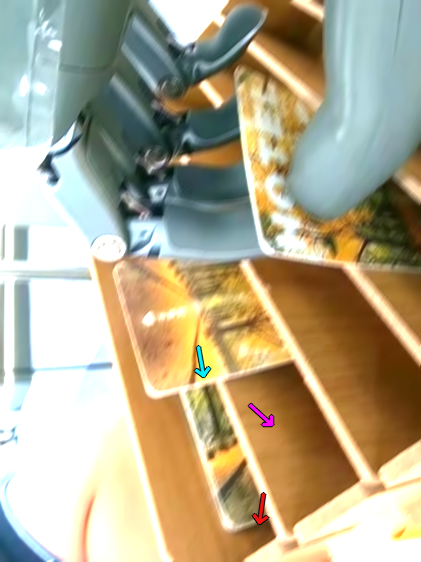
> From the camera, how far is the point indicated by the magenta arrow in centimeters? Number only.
13.4
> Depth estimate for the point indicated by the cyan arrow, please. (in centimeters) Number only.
13.8
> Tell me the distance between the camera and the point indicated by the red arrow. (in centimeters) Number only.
13.5
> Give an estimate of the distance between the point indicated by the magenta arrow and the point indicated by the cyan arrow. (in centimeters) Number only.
2.2
